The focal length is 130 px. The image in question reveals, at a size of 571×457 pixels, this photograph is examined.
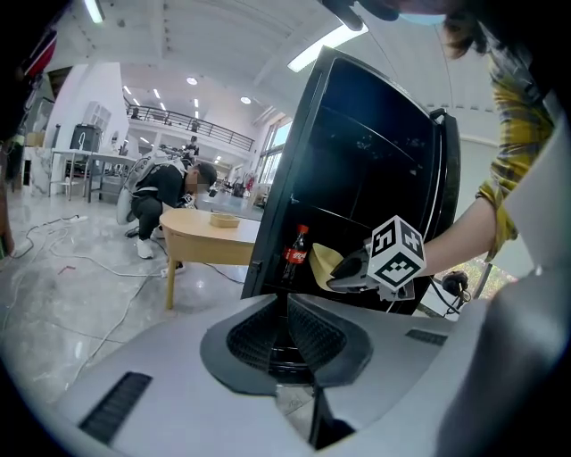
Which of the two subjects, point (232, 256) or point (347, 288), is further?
point (232, 256)

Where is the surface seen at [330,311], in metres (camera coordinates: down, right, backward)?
(0.049, 0.027, -0.071)

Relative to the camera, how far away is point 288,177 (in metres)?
0.20

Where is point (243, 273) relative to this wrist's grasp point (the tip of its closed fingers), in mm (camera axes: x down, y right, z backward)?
(323, -356, -962)

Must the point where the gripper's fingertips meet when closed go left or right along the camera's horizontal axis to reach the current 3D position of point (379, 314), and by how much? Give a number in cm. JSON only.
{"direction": "right", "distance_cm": 4.5}

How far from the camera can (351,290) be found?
0.25 metres

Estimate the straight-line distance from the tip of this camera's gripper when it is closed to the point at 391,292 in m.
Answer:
0.21

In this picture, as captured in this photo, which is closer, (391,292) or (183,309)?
(391,292)

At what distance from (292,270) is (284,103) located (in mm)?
3535

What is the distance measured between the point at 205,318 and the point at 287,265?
11.07 inches

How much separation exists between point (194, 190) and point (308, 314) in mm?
1078

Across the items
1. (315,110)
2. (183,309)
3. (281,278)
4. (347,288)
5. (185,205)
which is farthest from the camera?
(185,205)

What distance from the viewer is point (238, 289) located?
0.88m

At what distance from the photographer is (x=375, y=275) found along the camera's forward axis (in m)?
0.17

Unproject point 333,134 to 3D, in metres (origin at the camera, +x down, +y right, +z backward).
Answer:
(-0.236, 0.121, -0.286)

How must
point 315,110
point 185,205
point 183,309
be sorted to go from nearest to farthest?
point 315,110, point 183,309, point 185,205

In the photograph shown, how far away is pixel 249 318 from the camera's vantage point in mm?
69

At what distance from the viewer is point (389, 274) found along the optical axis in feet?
0.53

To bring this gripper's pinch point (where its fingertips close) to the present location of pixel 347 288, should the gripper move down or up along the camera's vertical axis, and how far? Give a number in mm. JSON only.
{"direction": "down", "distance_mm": 71}

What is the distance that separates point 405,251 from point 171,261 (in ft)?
2.56

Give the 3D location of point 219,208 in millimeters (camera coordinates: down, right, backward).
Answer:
(-402, -1297, -2497)

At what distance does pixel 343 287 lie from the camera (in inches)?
10.03

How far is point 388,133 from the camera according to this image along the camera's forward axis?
0.27 metres

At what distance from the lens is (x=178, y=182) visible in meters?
0.78

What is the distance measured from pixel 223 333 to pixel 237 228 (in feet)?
2.34

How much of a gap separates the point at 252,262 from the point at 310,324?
0.17 metres

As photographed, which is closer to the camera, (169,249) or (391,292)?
(391,292)
